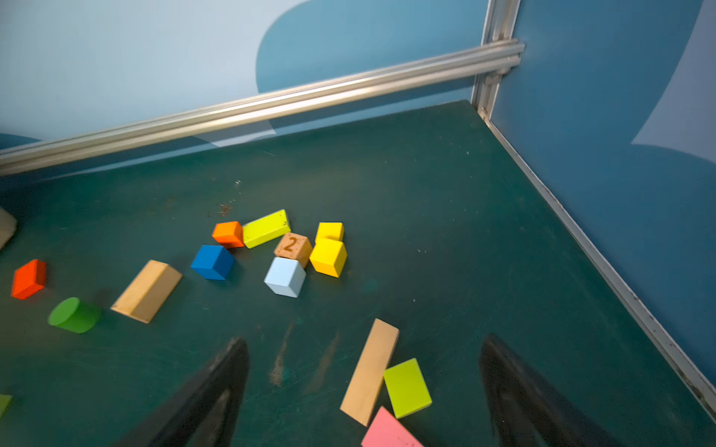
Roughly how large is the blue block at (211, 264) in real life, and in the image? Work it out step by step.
Real span ~ 4.0 cm
Edges: (205, 277), (221, 246)
Apparent span = sqrt((221 - 205)**2 + (277 - 246)**2) = 35 px
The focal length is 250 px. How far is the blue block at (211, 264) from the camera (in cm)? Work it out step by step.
Distance from the camera = focal length * real span / apparent span = 250 * 4.0 / 35 = 28.6 cm
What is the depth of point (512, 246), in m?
0.30
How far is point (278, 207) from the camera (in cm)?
38.6
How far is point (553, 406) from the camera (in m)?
0.07
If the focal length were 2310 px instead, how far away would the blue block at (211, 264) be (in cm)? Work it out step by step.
Distance from the camera = focal length * real span / apparent span = 2310 * 4.0 / 35 = 264.0 cm
